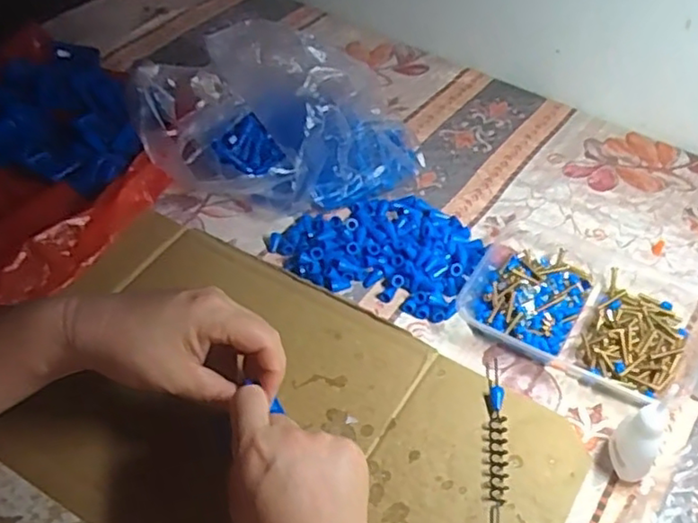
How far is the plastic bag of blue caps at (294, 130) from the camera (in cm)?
51.5
